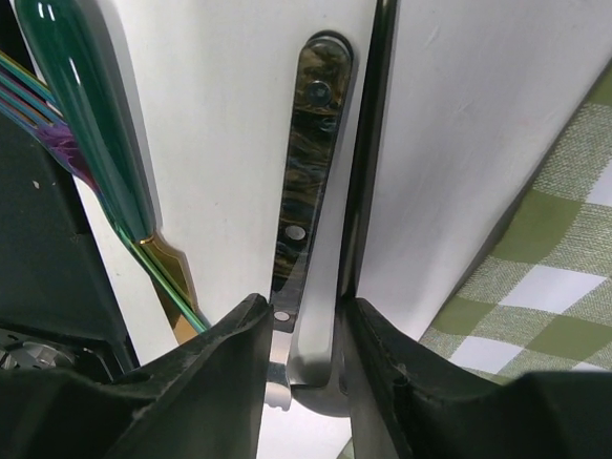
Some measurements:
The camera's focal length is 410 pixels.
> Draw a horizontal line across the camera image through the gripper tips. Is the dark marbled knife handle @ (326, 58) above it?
yes
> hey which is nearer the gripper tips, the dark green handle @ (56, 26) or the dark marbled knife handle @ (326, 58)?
dark marbled knife handle
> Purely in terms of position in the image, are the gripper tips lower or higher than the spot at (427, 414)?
higher
